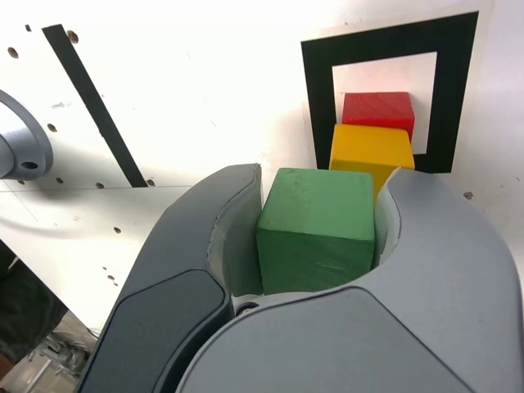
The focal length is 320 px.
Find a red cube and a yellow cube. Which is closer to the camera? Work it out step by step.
Red cube: at (377, 110), depth ~ 19.1 cm
Yellow cube: at (375, 151), depth ~ 16.4 cm
Depths: 16.4 < 19.1
Closer: yellow cube
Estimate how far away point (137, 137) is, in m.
0.28
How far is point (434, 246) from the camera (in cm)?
7.0
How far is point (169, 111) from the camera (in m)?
0.26
